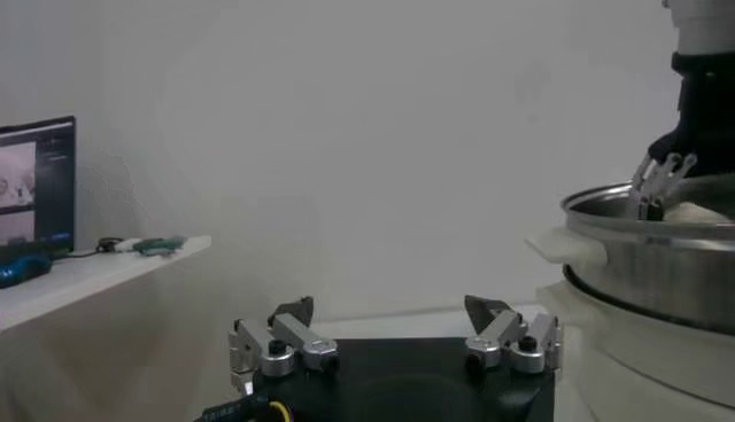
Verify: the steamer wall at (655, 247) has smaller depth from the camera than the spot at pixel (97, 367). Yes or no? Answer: Yes.
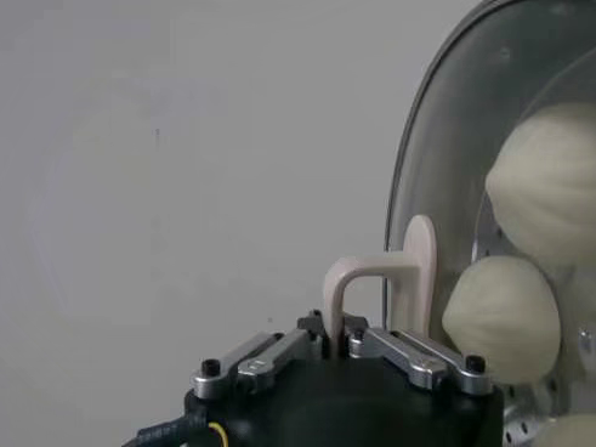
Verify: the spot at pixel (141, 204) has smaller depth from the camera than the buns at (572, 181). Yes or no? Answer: No.
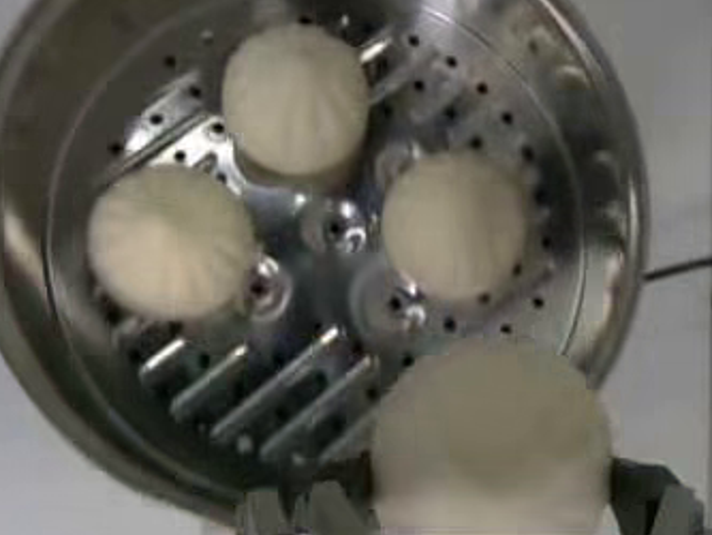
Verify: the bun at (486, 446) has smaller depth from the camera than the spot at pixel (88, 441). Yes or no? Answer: Yes.
